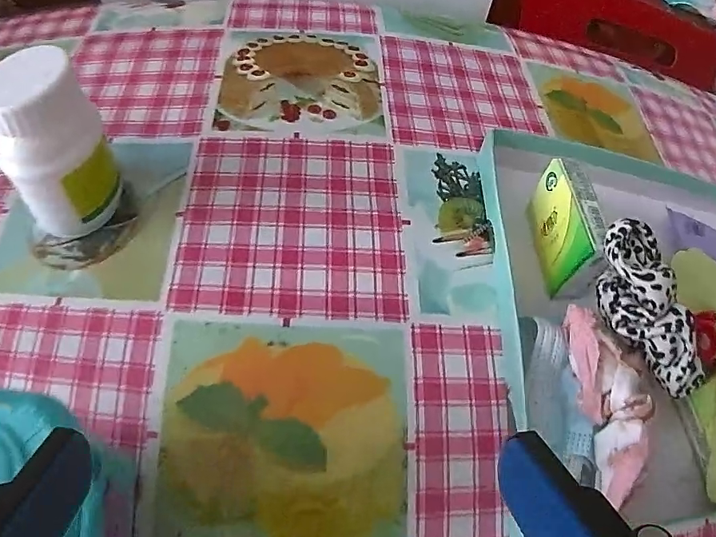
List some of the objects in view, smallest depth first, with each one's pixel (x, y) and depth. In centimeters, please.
1. leopard print scrunchie: [636, 297], 17.4 cm
2. green small carton: [567, 223], 21.8 cm

